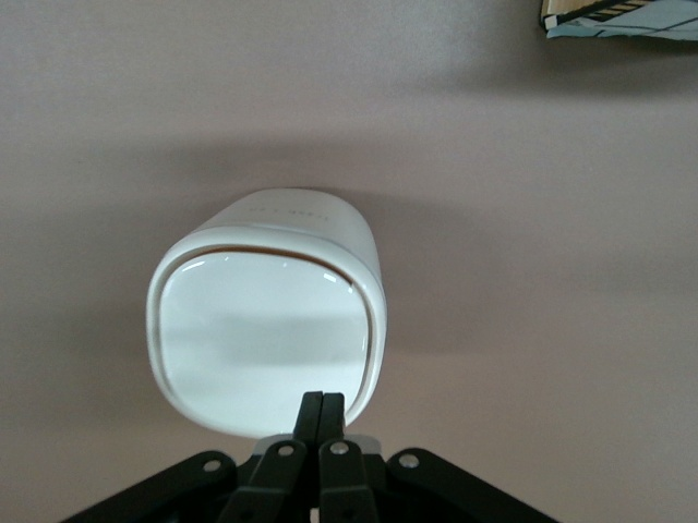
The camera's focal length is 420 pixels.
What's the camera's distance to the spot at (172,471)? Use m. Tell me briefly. The camera is 0.101 metres from the spot at (172,471).
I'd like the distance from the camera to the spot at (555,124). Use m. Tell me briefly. That's 0.311 metres.
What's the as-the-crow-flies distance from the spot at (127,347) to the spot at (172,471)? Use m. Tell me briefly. It's about 0.348 metres.
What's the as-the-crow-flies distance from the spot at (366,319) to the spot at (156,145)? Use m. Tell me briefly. I'd say 0.225 metres.
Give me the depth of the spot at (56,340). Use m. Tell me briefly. Somewhere near 0.401 metres.
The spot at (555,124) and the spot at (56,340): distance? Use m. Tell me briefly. approx 0.480 metres
